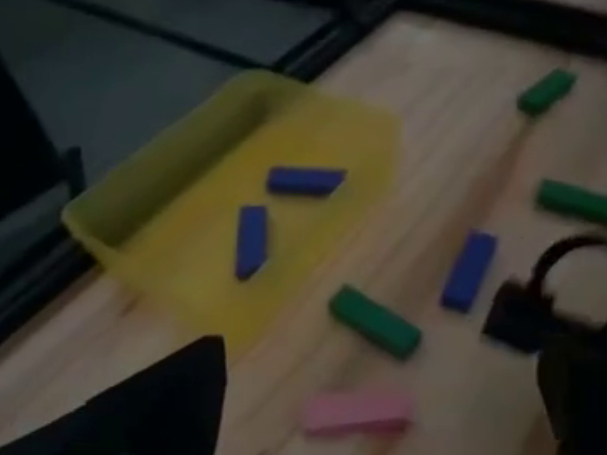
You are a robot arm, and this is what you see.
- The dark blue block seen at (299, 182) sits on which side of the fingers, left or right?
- Looks like left.
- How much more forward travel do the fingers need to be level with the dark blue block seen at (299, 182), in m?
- 0.427 meters from the fingertips.
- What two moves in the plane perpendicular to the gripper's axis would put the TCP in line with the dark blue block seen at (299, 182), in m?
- Move the gripper 0.046 meters left and 0.049 meters down.
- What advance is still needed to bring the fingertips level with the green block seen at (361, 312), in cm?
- Estimated 30.0 centimeters.
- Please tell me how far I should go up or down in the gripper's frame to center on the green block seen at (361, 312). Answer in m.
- The up/down offset of the green block seen at (361, 312) from the tool axis, in gripper coordinates, is 0.129 meters down.
